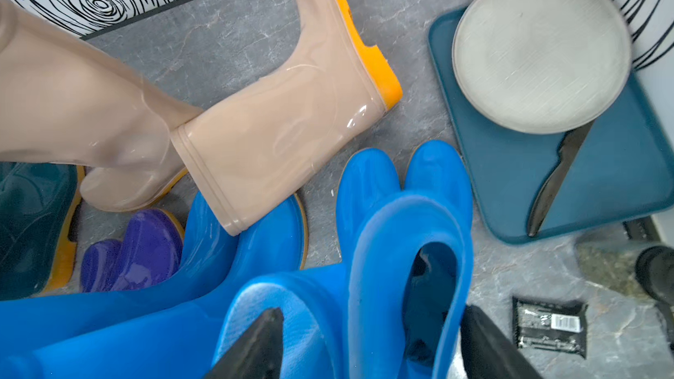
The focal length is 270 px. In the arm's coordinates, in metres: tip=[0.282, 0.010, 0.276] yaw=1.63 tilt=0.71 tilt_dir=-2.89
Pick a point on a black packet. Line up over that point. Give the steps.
Black packet: pixel (549, 325)
Where the gripper would land: (405, 257)
Error right in the image: about 0.158 m
Error up in the image: about -0.063 m
Image right, in the arm's axes = (cos(yaw), sin(yaw)) = (cos(1.63), sin(1.63)) = (-0.059, 0.998)
Image up, in the arm's axes = (-sin(yaw), cos(yaw)) = (-0.998, -0.059)
Move = error right * image right + error up * image up = 0.158 * (-0.059, 0.998) + (-0.063) * (-0.998, -0.059) = (0.054, 0.161) m
Goal = tip + move = (0.282, 0.010) + (0.054, 0.161) = (0.336, 0.171) m
Distance to move = sqrt(0.054^2 + 0.161^2) = 0.170 m
Already lined up (within 0.02 m)? 0.170 >= 0.02, so no
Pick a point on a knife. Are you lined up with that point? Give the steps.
Knife: pixel (573, 140)
Where the gripper would land: (405, 257)
Error right in the image: about 0.210 m
Error up in the image: about 0.135 m
Image right, in the arm's axes = (cos(yaw), sin(yaw)) = (cos(1.63), sin(1.63)) = (-0.059, 0.998)
Image up, in the arm's axes = (-sin(yaw), cos(yaw)) = (-0.998, -0.059)
Move = error right * image right + error up * image up = 0.210 * (-0.059, 0.998) + 0.135 * (-0.998, -0.059) = (-0.147, 0.202) m
Goal = tip + move = (0.282, 0.010) + (-0.147, 0.202) = (0.135, 0.212) m
Distance to move = sqrt((-0.147)^2 + 0.202^2) = 0.250 m
Lined up (within 0.02 m)? 0.250 >= 0.02, so no
